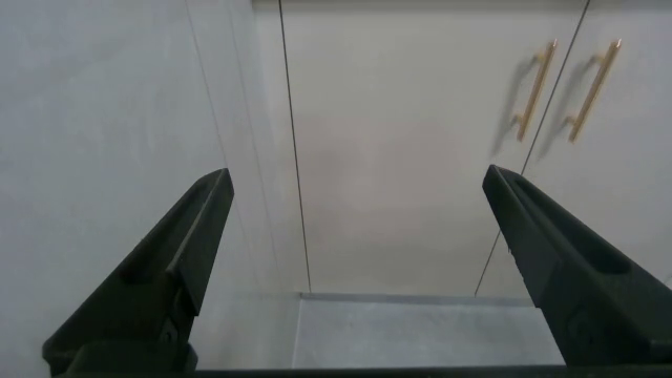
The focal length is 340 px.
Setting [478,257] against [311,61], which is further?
[478,257]

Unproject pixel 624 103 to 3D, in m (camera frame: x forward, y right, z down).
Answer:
(0.433, 0.369, -0.120)

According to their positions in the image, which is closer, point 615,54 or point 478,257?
point 615,54

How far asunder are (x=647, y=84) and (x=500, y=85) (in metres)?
0.179

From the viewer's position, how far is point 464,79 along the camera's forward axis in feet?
1.387

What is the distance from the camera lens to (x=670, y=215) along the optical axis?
1.753 feet

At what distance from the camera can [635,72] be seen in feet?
1.346

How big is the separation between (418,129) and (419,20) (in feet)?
0.450

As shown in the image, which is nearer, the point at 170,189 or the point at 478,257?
the point at 170,189

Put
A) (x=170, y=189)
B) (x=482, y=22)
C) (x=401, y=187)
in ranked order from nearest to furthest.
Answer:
1. (x=170, y=189)
2. (x=482, y=22)
3. (x=401, y=187)

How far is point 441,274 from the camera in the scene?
2.163ft

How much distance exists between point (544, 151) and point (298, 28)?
1.219ft

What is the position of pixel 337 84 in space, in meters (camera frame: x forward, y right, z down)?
(0.432, 0.002, -0.141)

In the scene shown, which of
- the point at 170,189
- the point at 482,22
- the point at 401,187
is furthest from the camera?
the point at 401,187

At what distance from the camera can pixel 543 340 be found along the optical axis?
2.593ft

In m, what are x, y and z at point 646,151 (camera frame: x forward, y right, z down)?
(0.473, 0.433, -0.063)

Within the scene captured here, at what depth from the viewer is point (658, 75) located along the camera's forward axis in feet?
1.349

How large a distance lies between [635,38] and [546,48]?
0.097 meters

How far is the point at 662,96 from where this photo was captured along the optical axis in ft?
1.397

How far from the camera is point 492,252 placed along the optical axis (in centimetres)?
60.8

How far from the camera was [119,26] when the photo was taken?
0.659ft

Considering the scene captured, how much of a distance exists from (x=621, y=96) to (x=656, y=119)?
0.068 metres

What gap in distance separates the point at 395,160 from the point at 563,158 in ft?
0.782
